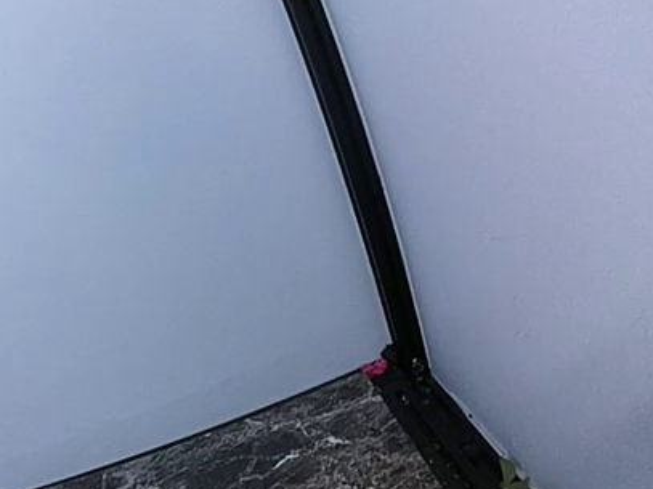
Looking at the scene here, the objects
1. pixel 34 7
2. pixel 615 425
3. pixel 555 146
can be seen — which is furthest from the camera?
pixel 34 7

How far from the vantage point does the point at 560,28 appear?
220 mm

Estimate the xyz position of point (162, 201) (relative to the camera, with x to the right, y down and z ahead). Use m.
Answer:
(-0.164, -0.044, 0.536)

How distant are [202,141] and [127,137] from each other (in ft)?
0.25

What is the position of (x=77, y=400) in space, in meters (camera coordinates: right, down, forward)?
(-0.278, 0.176, 0.559)

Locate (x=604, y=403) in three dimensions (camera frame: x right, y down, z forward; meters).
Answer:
(0.168, 0.091, 0.293)

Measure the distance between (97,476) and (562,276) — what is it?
1.708 feet

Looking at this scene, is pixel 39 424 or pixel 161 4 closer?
pixel 161 4

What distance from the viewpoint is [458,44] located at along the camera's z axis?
1.031 feet

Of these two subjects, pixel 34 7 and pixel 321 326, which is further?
pixel 321 326

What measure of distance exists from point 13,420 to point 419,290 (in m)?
0.49

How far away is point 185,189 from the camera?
53.9 cm

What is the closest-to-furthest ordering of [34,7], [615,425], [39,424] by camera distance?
[615,425] < [34,7] < [39,424]

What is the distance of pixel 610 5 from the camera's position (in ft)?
0.60

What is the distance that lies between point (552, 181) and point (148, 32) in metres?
0.40

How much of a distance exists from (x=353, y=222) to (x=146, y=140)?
0.769ft

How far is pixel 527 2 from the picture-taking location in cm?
23.3

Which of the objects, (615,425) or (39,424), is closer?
(615,425)

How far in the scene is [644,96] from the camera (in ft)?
0.62

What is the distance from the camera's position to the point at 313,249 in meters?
0.59

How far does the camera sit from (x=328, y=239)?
594 mm

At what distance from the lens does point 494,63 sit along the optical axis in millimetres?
285

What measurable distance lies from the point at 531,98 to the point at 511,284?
14.8cm
